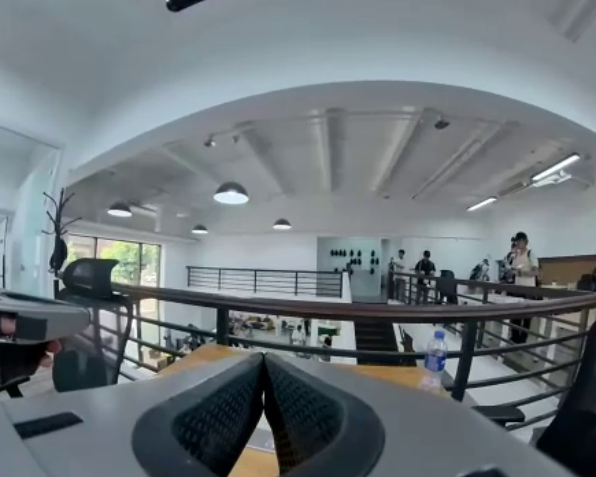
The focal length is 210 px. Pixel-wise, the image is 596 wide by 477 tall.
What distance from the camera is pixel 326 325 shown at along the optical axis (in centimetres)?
644.1

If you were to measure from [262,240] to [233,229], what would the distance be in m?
1.082

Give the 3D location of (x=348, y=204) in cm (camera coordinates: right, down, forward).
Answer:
(162.6, -107.7, 662.9)

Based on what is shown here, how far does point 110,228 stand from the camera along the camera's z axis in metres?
4.196

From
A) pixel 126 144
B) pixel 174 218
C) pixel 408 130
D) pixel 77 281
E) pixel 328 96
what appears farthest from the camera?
pixel 174 218

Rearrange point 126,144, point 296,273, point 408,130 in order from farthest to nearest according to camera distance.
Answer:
point 296,273, point 408,130, point 126,144

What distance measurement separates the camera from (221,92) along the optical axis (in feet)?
3.808

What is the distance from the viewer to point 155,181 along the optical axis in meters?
4.852

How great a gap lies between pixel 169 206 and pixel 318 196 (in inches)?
179.46

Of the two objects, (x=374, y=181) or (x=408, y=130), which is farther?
(x=374, y=181)

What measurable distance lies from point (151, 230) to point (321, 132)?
527.7 cm

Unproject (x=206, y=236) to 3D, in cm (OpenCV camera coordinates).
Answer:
(-330.7, -10.7, 701.6)

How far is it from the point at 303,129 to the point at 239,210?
396.9 centimetres

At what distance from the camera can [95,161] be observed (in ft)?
4.747

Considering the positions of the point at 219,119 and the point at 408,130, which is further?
the point at 408,130

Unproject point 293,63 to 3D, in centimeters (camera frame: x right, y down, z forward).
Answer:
(0.7, -108.7, 109.6)

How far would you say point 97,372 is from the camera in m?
0.489

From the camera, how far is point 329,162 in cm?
484.9

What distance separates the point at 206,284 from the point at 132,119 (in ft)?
19.887

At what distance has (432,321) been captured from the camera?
33.85 inches

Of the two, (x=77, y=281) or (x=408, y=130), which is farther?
(x=408, y=130)

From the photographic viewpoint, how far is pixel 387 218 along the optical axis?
20.965 feet

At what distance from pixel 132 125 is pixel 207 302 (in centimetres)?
163.7
